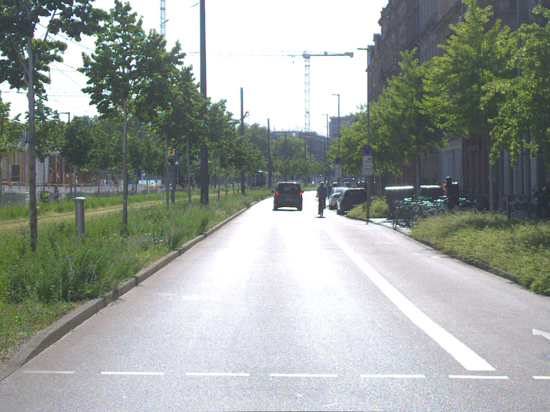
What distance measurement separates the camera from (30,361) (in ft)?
33.1

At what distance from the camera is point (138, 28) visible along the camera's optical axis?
2658 centimetres

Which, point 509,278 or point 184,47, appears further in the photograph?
point 184,47

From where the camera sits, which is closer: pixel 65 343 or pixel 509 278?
pixel 65 343

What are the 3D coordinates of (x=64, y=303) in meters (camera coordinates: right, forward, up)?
(-2.33, 13.08, -1.08)

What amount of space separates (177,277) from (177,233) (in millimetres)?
6821

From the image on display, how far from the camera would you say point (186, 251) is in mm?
24713

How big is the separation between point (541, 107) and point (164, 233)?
9.01m

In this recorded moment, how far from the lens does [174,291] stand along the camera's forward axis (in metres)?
17.0

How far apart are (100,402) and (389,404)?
81.1 inches

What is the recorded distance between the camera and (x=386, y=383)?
9.37m

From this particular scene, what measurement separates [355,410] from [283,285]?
33.7 feet

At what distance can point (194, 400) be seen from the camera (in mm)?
8561

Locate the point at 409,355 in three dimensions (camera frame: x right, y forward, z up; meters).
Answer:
(1.25, 10.94, -1.38)

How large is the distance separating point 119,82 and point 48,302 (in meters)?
13.3

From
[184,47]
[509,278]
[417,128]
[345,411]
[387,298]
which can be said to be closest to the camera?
[345,411]

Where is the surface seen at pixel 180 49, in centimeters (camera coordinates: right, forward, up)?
(-208, 2594, 342)

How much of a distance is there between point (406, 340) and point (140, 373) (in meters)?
3.40

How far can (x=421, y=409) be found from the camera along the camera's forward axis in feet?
26.8

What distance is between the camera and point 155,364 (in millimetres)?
10130

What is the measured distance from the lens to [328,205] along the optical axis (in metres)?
61.3

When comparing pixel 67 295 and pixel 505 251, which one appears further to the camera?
pixel 505 251

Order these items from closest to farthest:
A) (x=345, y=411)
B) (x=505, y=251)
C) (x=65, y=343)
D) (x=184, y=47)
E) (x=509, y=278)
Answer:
(x=345, y=411)
(x=65, y=343)
(x=509, y=278)
(x=505, y=251)
(x=184, y=47)
